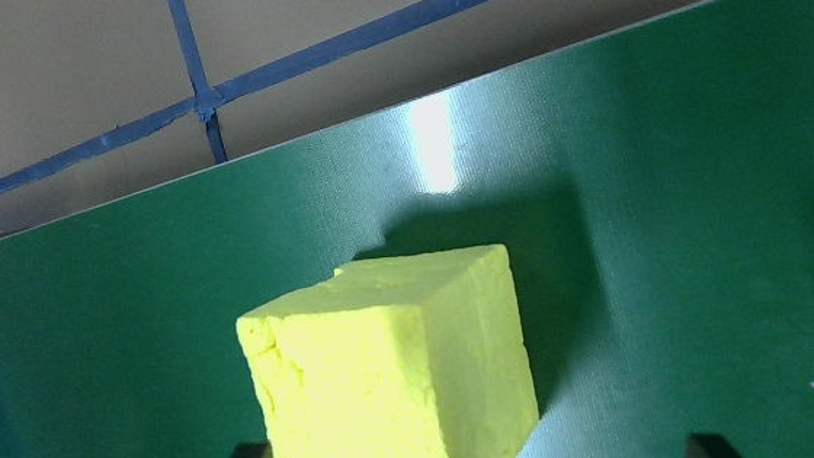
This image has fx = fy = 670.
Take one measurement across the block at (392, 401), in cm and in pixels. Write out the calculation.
Real size ~ 8.0 cm
Endpoints: (265, 426), (531, 374)
Apparent size = sqrt((531 - 265)**2 + (426 - 374)**2) = 271 px
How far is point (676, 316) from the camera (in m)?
0.19
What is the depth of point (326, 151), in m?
0.23
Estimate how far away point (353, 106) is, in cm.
30.0
